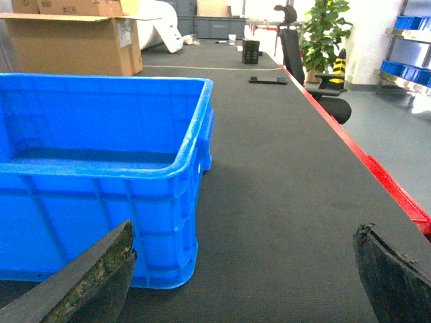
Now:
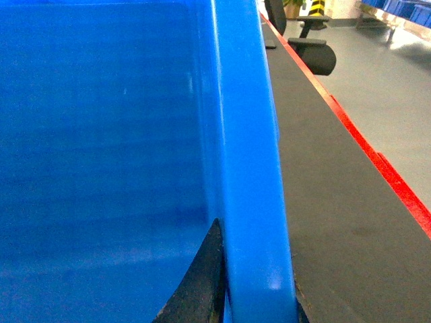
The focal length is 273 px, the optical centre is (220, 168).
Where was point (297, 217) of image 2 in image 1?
[279, 190]
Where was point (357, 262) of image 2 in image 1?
[332, 226]
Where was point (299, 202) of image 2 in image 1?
[283, 181]
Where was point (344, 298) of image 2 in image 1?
[312, 250]
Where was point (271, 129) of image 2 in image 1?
moved
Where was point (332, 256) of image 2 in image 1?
[307, 219]
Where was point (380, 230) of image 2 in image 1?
[360, 206]
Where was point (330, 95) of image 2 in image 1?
[329, 114]
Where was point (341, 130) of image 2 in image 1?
[335, 138]
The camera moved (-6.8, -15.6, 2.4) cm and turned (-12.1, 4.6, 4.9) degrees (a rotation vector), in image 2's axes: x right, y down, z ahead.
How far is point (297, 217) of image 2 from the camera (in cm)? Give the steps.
In image 1: (279, 190)
Lens distortion: small
With the camera's turn undone = (279, 190) rotated by (12.1, -4.6, -4.9) degrees = (256, 128)
Disparity in y = 128 - 217 = -89 px
Pixels from centre = 128 - 168 = -40 px
Depth = (focal length · move down - pixels from centre · move ahead) / disparity = (273 · (-15.6) - (-40) · 2.4) / (-89) = (-4258.8 - (-96)) / (-89) = -4162.8 / (-89) = 46.8 cm
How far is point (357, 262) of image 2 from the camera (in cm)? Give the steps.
In image 1: (332, 226)
Lens distortion: small
With the camera's turn undone = (332, 226) rotated by (12.1, -4.6, -4.9) degrees = (307, 158)
Disparity in y = 158 - 262 = -104 px
Pixels from centre = 158 - 168 = -10 px
Depth = (focal length · move down - pixels from centre · move ahead) / disparity = (273 · (-15.6) - (-10) · 2.4) / (-104) = (-4258.8 - (-24)) / (-104) = -4234.8 / (-104) = 40.7 cm
